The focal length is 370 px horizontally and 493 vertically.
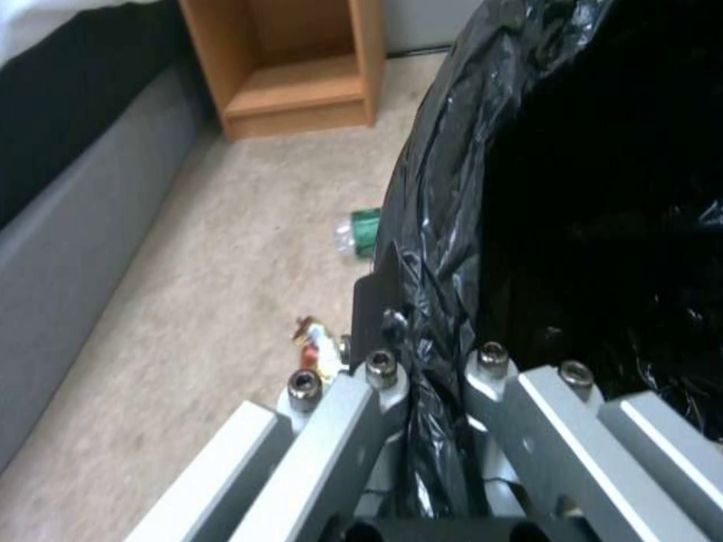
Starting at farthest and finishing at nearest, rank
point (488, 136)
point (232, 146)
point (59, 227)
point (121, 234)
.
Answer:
point (232, 146), point (121, 234), point (59, 227), point (488, 136)

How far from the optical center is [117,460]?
1.698ft

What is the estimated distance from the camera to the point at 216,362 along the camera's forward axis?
0.590 meters

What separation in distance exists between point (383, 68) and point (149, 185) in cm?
66.9

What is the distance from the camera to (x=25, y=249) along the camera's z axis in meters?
0.555

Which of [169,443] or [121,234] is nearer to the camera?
[169,443]

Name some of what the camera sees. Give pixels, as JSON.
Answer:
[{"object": "crinkly liner", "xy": [576, 187]}]

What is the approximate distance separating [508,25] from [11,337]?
2.351 ft

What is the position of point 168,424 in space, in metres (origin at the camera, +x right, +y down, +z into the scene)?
(-0.282, 0.169, 0.539)

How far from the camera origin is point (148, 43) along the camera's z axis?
0.804 metres

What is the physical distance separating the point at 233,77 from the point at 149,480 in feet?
2.634

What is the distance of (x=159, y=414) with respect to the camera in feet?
1.811

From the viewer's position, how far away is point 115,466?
51.1 cm

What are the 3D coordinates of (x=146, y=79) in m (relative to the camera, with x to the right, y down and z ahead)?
(-0.467, -0.313, 0.803)

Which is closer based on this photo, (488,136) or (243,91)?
(488,136)

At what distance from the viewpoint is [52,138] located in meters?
0.605

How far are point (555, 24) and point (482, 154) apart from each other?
3.7 cm

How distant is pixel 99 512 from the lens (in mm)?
475
